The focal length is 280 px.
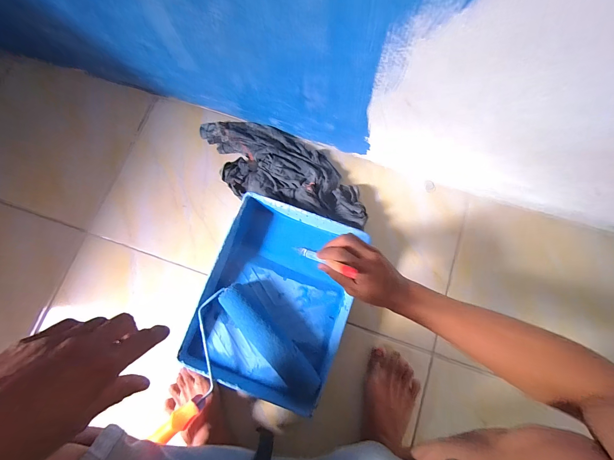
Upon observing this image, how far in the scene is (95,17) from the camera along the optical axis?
1.639ft

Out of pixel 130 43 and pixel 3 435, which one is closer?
pixel 3 435

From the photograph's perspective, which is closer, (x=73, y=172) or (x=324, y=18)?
(x=324, y=18)

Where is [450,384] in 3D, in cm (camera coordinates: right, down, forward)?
(27.9, 30.0, 53.8)

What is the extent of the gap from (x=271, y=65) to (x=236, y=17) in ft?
0.28

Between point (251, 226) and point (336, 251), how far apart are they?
260 millimetres

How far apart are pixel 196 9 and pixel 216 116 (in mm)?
262

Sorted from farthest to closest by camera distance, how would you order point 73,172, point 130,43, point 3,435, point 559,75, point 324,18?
1. point 73,172
2. point 559,75
3. point 130,43
4. point 324,18
5. point 3,435

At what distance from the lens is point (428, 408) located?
0.54m

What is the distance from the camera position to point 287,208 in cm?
55.9

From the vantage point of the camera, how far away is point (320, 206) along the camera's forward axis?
58.8 cm

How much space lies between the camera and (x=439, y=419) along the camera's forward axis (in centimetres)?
52.7

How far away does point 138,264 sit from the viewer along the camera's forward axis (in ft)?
1.91

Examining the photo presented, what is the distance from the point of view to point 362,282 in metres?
0.39

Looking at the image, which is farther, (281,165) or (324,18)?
(281,165)

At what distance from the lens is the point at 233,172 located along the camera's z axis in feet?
1.99

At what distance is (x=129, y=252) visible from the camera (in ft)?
1.91

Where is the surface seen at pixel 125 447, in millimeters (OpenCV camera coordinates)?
(-188, 226, 288)

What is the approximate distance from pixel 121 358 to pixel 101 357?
1.6 centimetres

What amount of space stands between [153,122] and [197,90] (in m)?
0.13

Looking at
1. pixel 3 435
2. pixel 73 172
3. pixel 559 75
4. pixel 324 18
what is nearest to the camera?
pixel 3 435

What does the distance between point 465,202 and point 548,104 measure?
1.028 feet

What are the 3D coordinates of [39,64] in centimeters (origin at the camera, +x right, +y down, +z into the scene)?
(-67.0, -41.4, 69.5)
